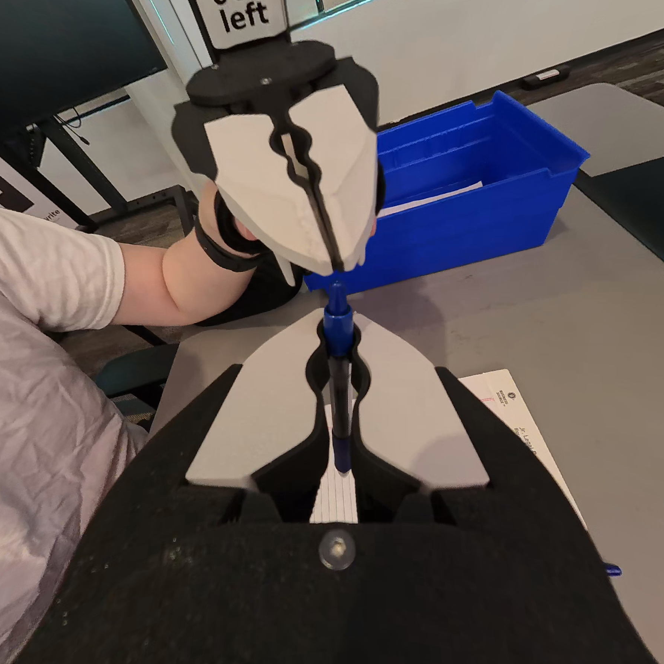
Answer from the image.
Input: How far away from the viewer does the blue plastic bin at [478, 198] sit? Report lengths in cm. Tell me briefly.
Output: Looks like 29.0 centimetres.
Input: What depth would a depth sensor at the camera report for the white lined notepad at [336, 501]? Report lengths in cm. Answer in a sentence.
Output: I'd estimate 24.7 centimetres.
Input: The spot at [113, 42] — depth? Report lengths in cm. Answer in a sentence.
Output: It's about 113.7 centimetres away.
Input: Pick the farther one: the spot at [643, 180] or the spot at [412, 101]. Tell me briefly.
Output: The spot at [412, 101], I'd say.
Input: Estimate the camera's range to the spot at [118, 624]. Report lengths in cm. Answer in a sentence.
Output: It's 4.0 centimetres away.
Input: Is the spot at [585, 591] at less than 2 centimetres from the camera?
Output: nope
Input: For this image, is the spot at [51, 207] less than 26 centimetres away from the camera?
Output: nope
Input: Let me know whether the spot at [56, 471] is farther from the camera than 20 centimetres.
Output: yep
